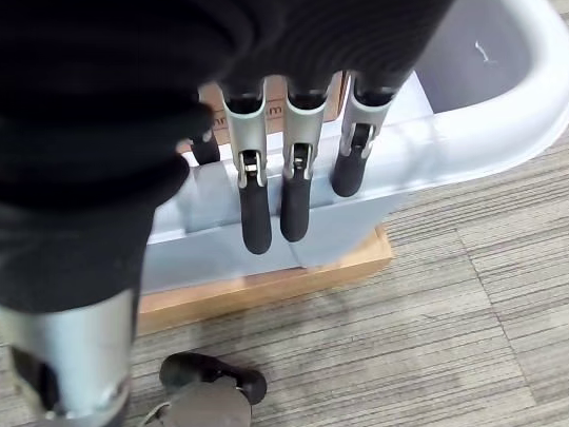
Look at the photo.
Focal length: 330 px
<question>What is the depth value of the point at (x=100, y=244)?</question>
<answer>The point at (x=100, y=244) appears at a camera distance of 0.059 meters.</answer>
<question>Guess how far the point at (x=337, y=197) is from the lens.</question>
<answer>The estimated depth of the point at (x=337, y=197) from the camera is 0.179 meters.</answer>
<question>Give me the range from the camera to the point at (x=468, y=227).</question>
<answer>The point at (x=468, y=227) appears at a camera distance of 0.615 meters.</answer>
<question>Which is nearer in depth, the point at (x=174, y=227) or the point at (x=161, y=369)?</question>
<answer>Of the point at (x=174, y=227) and the point at (x=161, y=369), nearest the camera position is the point at (x=174, y=227).</answer>
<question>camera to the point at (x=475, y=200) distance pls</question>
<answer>The depth of the point at (x=475, y=200) is 0.633 meters.</answer>
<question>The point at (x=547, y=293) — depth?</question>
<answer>The scene depth at the point at (x=547, y=293) is 0.574 meters.</answer>
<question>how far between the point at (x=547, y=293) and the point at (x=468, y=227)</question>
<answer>The point at (x=468, y=227) lies at a distance from the point at (x=547, y=293) of about 0.150 meters.</answer>
